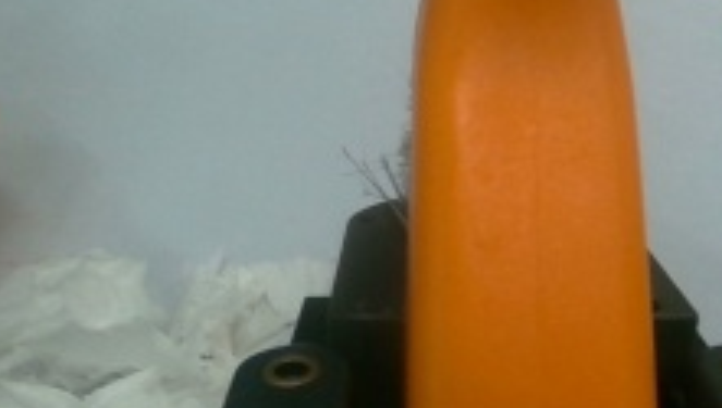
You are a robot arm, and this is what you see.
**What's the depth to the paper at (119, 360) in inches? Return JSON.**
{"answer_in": 7.2}

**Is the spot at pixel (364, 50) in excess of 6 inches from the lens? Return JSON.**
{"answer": true}

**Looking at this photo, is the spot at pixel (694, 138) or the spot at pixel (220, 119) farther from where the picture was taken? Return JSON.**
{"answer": "spot at pixel (220, 119)"}

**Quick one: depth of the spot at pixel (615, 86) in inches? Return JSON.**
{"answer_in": 3.1}

